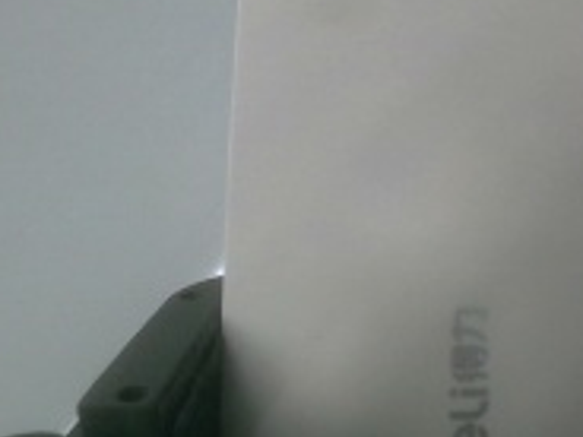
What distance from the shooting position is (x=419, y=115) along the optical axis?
0.089 meters

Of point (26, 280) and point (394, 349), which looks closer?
point (394, 349)

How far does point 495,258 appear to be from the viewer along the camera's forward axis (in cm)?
8.4

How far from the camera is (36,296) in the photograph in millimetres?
236

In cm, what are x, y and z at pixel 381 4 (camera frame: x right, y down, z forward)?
(1.2, -2.8, 9.3)

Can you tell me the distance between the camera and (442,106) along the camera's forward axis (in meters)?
0.089

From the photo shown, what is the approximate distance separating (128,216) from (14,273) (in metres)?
0.042

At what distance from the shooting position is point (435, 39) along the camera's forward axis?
9.1 centimetres

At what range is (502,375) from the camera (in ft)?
0.267

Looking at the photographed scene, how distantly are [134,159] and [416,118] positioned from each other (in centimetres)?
16.6

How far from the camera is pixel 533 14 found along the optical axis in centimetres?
9.0

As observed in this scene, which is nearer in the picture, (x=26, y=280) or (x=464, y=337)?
(x=464, y=337)

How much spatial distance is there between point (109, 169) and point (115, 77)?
3.3cm

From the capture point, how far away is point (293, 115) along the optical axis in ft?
0.301

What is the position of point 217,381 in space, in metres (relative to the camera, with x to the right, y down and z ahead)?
(-0.009, 0.020, 0.085)

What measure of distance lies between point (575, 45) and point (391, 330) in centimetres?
4.5

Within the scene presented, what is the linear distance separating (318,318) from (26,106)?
0.653 ft

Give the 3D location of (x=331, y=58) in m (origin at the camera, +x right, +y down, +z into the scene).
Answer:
(0.005, -0.021, 0.092)

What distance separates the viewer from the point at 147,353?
3.22 inches

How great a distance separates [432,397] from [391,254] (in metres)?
0.018
